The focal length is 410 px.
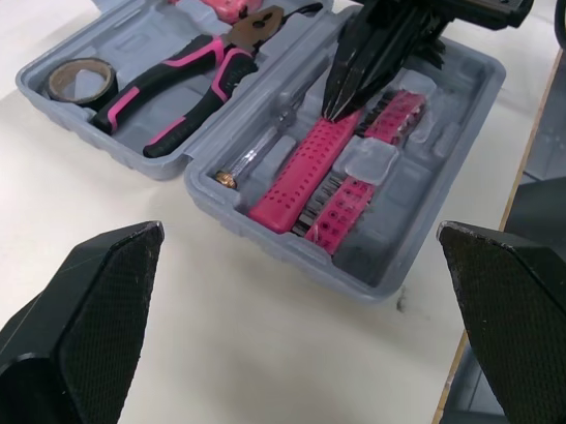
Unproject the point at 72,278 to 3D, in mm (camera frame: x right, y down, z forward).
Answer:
(-35, 11, 67)

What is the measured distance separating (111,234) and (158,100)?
0.597 feet

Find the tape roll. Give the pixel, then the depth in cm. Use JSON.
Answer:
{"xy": [77, 79], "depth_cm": 25.1}

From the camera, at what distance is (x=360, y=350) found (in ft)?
0.614

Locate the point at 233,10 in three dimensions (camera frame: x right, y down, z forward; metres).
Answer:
(-0.036, -0.144, 0.287)

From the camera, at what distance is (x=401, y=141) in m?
0.239

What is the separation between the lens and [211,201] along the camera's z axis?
0.668 feet

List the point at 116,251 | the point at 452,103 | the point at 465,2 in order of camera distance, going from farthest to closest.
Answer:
the point at 452,103 > the point at 465,2 > the point at 116,251

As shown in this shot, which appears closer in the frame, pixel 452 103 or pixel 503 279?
pixel 503 279

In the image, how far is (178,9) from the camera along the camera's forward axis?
0.938ft

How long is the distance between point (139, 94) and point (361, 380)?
19.7 cm

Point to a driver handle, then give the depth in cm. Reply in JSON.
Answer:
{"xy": [301, 169], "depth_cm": 21.9}

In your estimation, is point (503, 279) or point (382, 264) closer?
point (503, 279)

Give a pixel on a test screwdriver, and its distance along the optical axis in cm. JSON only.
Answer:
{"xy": [259, 148], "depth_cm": 23.1}

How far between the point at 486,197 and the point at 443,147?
0.123 feet

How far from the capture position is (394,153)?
22.8 cm

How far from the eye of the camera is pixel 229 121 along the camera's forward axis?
23.4 centimetres

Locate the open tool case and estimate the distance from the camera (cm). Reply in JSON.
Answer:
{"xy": [420, 236], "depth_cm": 20.3}

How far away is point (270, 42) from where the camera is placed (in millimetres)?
272

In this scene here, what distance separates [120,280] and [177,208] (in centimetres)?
14.4

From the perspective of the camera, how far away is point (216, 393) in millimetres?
173

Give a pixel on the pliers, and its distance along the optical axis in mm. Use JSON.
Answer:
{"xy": [205, 111], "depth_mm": 238}
